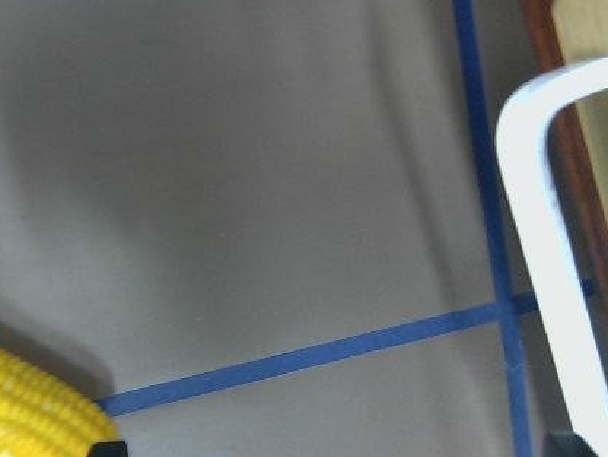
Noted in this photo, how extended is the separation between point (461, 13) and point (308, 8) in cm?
7.5

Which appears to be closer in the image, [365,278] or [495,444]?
[365,278]

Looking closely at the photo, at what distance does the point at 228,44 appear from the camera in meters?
0.30

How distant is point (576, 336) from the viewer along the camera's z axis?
186 mm

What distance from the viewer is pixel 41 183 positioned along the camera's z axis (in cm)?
28.5

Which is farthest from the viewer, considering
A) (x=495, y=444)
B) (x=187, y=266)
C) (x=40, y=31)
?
(x=495, y=444)

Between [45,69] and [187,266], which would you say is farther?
[187,266]

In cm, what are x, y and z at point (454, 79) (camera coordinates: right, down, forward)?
(7.2, -7.2, 32.6)

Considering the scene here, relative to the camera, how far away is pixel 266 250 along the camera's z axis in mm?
314

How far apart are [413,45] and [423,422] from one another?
186 mm

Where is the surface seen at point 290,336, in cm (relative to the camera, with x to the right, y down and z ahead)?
(-0.6, 5.1, 32.3)

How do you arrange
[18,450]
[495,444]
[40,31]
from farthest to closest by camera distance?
1. [495,444]
2. [40,31]
3. [18,450]

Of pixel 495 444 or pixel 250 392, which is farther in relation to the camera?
pixel 495 444

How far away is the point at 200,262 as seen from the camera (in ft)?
1.01

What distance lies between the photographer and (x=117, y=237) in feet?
0.97

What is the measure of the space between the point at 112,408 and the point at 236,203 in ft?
0.35

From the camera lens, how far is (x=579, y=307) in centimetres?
18.5

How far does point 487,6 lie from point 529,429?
218mm

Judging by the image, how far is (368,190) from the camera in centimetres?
32.3

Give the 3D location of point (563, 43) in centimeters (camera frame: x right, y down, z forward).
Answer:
(7.8, -5.6, 20.5)

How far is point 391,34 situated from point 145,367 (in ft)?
0.63

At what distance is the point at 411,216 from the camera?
0.33m

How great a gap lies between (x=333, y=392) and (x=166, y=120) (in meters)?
0.15
